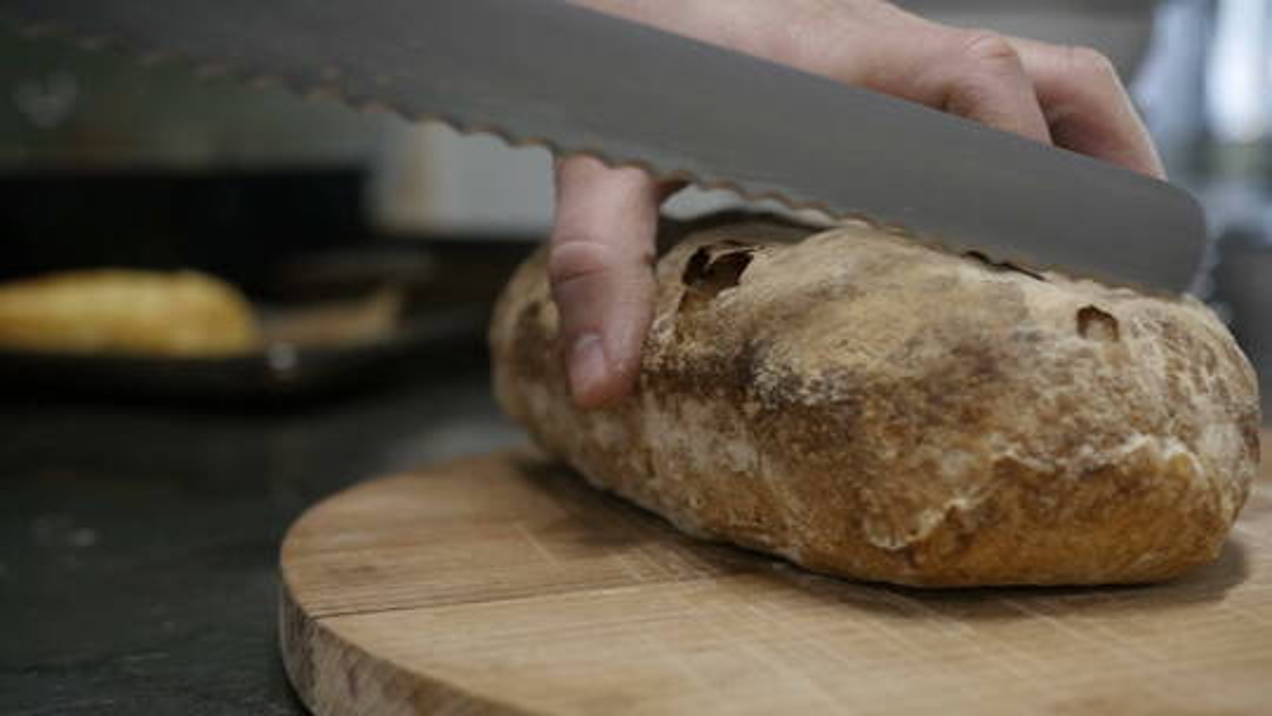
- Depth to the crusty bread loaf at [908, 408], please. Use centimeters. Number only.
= 55.8
